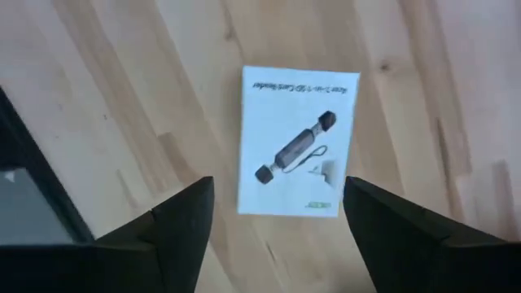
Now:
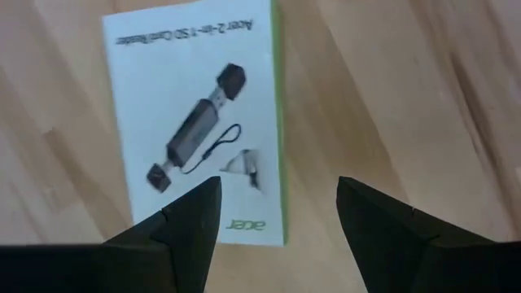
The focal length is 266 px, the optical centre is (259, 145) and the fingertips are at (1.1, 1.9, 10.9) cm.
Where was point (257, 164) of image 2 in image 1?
[330, 170]
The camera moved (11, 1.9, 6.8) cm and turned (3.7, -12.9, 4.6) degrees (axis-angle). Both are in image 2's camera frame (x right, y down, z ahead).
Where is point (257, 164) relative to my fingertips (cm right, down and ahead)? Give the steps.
Match in image 1: (330, 170)
Lens distortion: small
Without the rotation = (330, 170) rotated by (-3.7, 12.9, -4.6) degrees = (403, 182)
Shift in x = 403 - 257 = 146 px
Pixels from centre = 403 - 259 = 144 px
Depth = (focal length * move right - pixels from centre * move ahead) / shift = (266 * 11 - 144 * 6.8) / 146 = (2926 - 979.2) / 146 = 1946.8 / 146 = 13.3 cm
Right of the camera = (x - centre x) * depth / focal length = (257 - 259) * 13.3 / 266 = -0.1 cm
Down from the camera = (y - centre y) * depth / focal length = (164 - 145) * 13.3 / 266 = 1.0 cm
Offset = (right, down, depth) - fingertips = (-0.1, 1.0, 13.3) - (1.1, 1.9, 10.9) = (-1.2, -0.9, 2.4) cm
Would closing now pinch that exact spot? no
